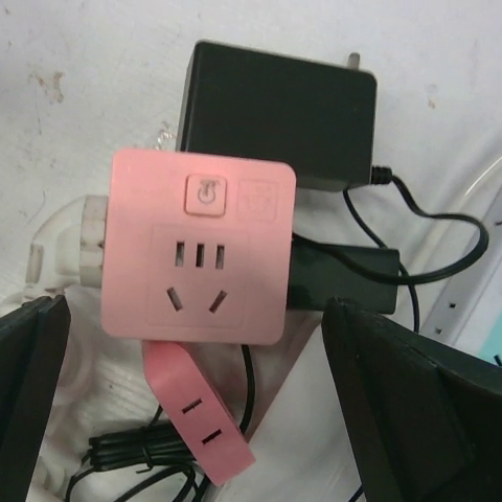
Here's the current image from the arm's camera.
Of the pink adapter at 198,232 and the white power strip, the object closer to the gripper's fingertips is the pink adapter.
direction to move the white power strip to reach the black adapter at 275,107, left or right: left
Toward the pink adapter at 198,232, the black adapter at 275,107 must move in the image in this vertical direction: down.
